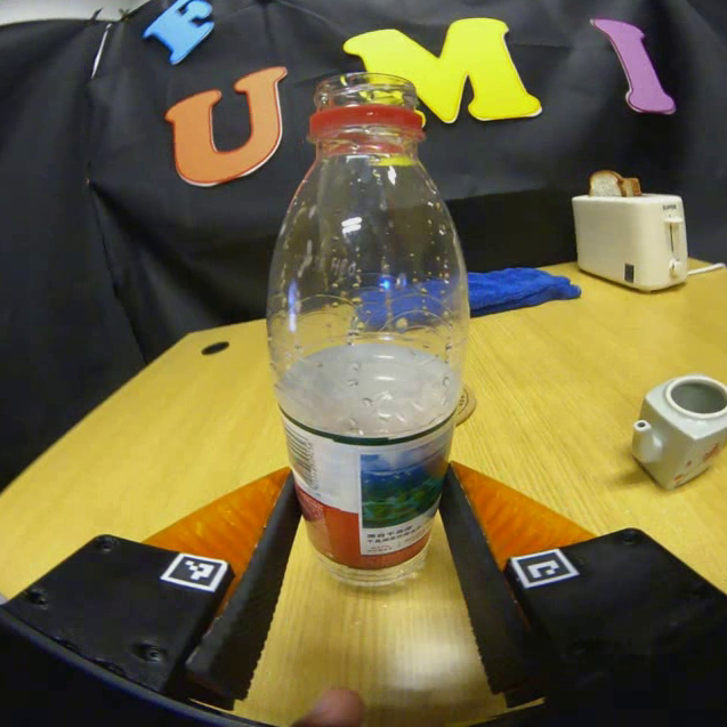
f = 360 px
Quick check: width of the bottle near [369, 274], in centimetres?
5.6 centimetres
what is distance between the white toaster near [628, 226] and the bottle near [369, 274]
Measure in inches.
20.8 inches
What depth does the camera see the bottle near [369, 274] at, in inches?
3.4 inches
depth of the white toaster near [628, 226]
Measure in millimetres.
425 millimetres
